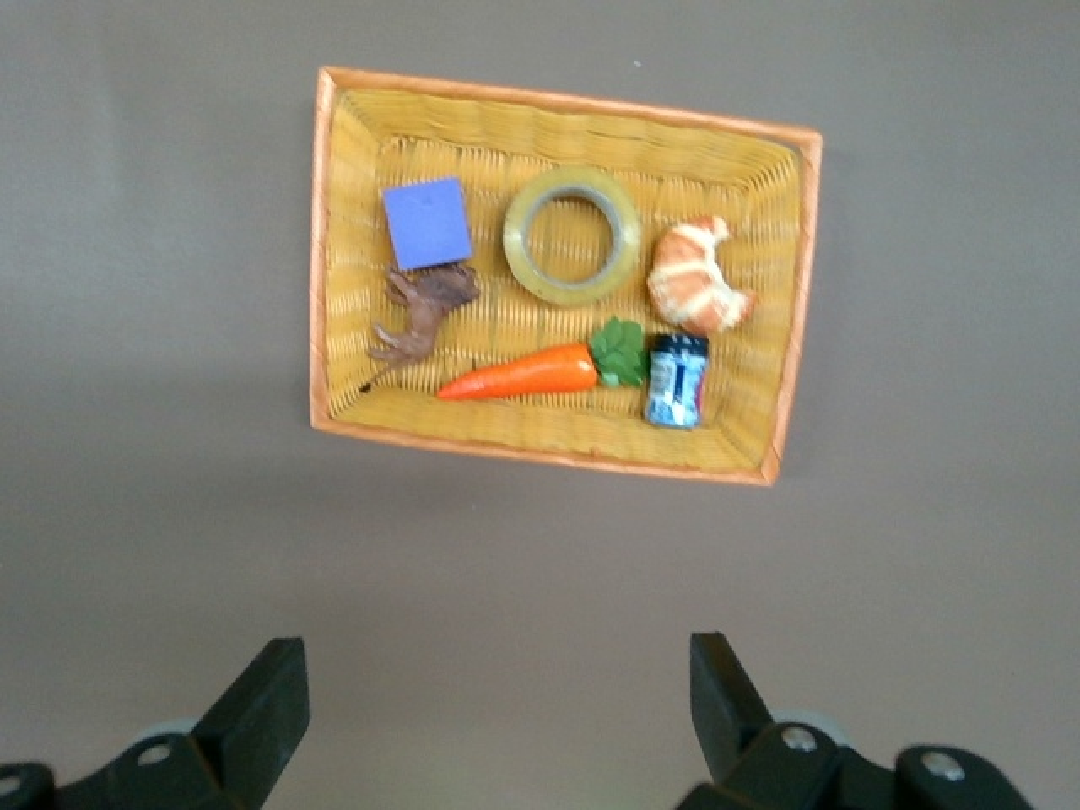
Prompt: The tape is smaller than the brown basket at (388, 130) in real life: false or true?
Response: true

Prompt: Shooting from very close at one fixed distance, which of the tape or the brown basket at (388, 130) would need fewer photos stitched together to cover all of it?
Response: the tape

